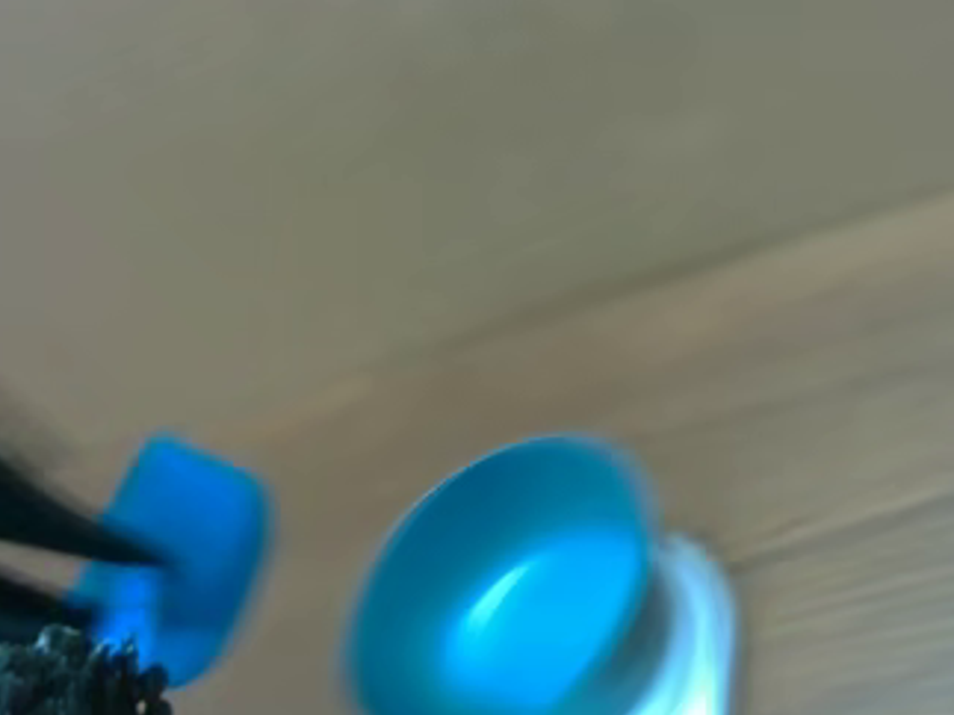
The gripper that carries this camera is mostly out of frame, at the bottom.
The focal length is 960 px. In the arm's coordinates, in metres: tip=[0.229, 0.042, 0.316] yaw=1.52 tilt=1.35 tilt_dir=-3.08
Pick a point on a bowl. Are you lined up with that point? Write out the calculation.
Bowl: at (503, 627)
Where the gripper would land if it went straight down: below the image
Error right in the image ≈ -0.209 m
Error up in the image ≈ 0.250 m
Image right, in the arm's axes = (cos(yaw), sin(yaw)) = (cos(1.52), sin(1.52)) = (0.051, 0.999)
Image up, in the arm's axes = (-sin(yaw), cos(yaw)) = (-0.999, 0.051)
Move = error right × image right + error up × image up = -0.209 × (0.051, 0.999) + 0.250 × (-0.999, 0.051) = (-0.260, -0.196) m
New position = tip + move = (0.229, 0.042) + (-0.260, -0.196) = (-0.031, -0.154) m
Distance to move = √((-0.260)² + (-0.196)²) = 0.326 m
Lined up (within 0.02 m)? 0.326 ≥ 0.02, so no
